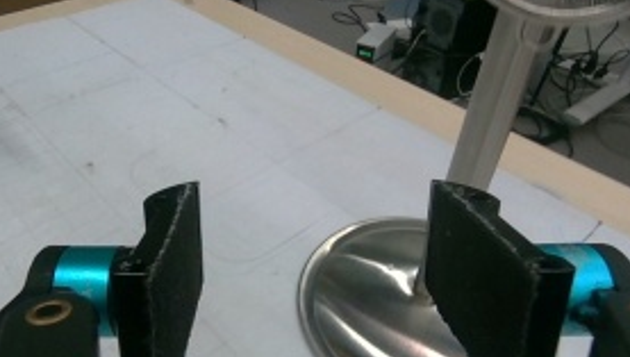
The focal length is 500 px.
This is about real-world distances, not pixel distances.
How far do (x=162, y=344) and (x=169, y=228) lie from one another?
1.9 cm

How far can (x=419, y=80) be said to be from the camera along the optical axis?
1.759 m

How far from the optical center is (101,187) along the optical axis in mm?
355

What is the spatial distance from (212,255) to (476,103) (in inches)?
7.21

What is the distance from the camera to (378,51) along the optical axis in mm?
1777

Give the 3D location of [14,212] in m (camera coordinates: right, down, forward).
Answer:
(-0.212, 0.024, 0.327)

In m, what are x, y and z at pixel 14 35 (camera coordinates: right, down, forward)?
(-0.346, -0.166, 0.542)

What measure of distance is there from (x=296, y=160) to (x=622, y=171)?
1428 mm

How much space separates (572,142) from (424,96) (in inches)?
51.97

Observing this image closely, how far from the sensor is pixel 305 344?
0.268 m

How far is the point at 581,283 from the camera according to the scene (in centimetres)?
7.6

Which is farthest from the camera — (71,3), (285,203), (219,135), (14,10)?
(14,10)

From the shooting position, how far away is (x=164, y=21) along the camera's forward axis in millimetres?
597

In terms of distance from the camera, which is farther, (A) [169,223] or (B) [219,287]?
(B) [219,287]

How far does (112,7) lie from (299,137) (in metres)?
0.367

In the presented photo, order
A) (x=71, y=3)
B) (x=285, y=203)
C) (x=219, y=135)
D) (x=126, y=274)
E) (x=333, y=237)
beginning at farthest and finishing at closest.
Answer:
(x=71, y=3), (x=219, y=135), (x=285, y=203), (x=333, y=237), (x=126, y=274)

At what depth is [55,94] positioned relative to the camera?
1.482 feet

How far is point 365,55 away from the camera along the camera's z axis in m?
1.770

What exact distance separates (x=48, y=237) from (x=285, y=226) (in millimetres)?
159

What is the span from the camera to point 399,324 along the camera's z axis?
0.891ft

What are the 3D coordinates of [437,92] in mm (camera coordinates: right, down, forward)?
(399, -284, 1702)

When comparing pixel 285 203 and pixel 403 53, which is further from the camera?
pixel 403 53

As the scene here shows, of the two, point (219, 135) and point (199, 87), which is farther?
point (199, 87)
